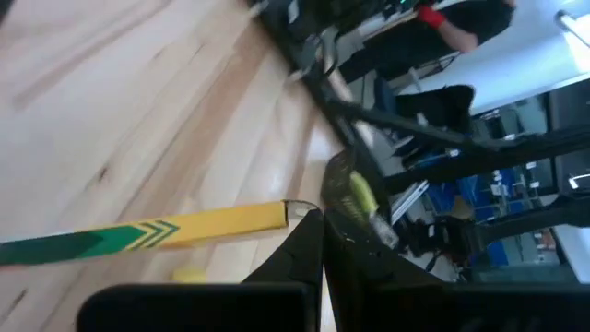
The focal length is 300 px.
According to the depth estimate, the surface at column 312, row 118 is 483 mm from the camera.
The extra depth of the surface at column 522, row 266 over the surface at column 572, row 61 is 928 mm.
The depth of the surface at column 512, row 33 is 3658 mm.
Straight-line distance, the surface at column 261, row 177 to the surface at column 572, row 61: 4778 mm.
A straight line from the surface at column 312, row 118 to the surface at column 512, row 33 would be 4426 mm long.
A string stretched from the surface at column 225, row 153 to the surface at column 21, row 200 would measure 159 mm.
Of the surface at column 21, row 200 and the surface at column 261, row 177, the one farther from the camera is the surface at column 261, row 177.
